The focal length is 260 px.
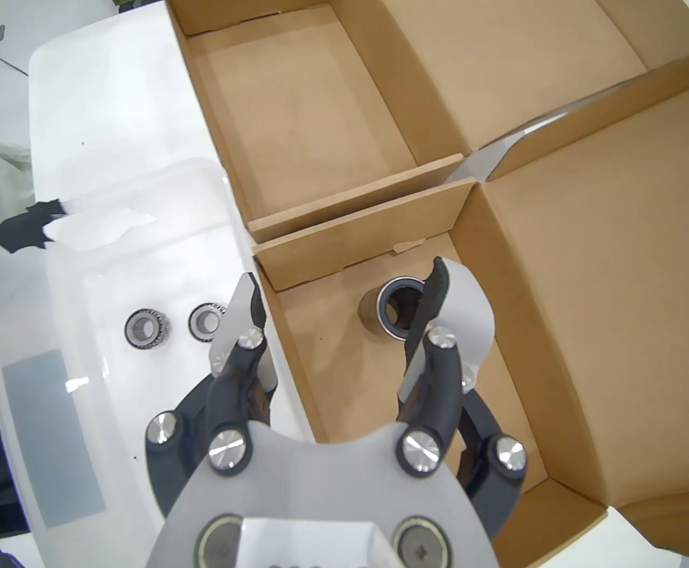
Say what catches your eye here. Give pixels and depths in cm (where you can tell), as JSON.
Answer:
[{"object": "tray", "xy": [135, 189], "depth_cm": 18.2}, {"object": "dark cylindrical sleeve", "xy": [389, 309]}, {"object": "cardboard box", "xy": [565, 242], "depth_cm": 19.7}, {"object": "bearings", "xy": [144, 328], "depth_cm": 24.3}]

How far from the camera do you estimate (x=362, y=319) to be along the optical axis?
25.7 centimetres

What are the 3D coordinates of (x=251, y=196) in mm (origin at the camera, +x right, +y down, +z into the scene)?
(-93, -80, 278)

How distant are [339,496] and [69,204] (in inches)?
9.63

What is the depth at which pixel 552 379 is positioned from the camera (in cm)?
21.6

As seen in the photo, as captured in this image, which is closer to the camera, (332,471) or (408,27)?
(332,471)

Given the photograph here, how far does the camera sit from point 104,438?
0.228 meters

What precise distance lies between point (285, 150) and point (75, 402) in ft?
1.099

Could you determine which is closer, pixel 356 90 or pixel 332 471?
pixel 332 471

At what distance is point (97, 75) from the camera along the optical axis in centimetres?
29.7

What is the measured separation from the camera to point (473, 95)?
0.774ft

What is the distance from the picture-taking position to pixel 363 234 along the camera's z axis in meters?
0.232

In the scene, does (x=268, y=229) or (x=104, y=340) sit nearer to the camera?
(x=268, y=229)

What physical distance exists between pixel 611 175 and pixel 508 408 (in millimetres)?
233

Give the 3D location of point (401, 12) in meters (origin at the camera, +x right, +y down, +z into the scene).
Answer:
(0.067, -0.270, 0.253)

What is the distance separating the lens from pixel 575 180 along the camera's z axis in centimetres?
19.1

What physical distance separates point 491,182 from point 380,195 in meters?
0.100

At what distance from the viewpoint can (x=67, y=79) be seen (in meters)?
0.293
